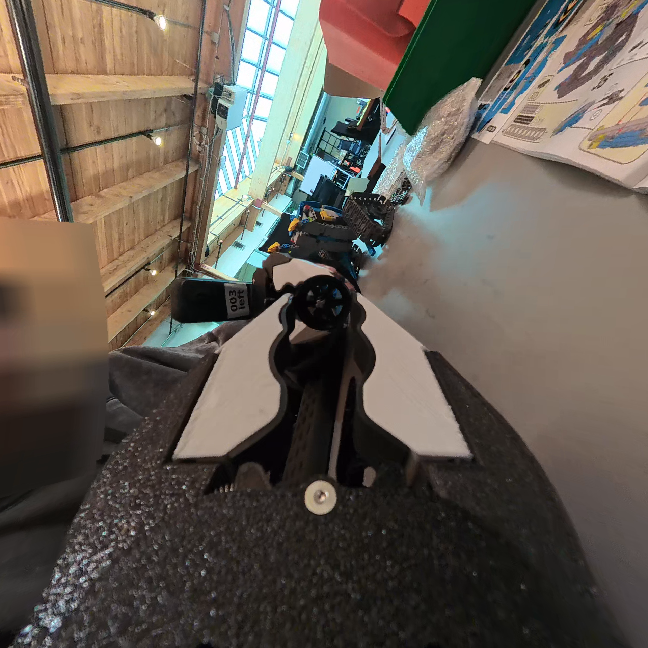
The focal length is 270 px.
Range to the partly built tracked vehicle at pixel <336, 231>?
1) 28.6 centimetres
2) 48.3 centimetres
2

How far off is the black spoked wheel at pixel <321, 307> from whoever took this picture?
1) 7.1 centimetres
2) 3.4 centimetres
3) 14.8 centimetres
4) 1.6 centimetres
3

Estimate depth: the green box at pixel <456, 52>.
1) 34.4 centimetres
2) 7.7 centimetres
3) 16.3 centimetres
1

Measured from the camera, is the spot at <9, 73> farther than the spot at <216, 467>?
1) Yes
2) No
1

Where along the depth axis is the spot at <600, 91>, counting from the camera?
1) 35.2 centimetres
2) 14.7 centimetres
3) 22.8 centimetres
2

Depth of the spot at <222, 368> from the viewer?
1) 30.7 centimetres
2) 16.3 centimetres
3) 8.7 centimetres
3

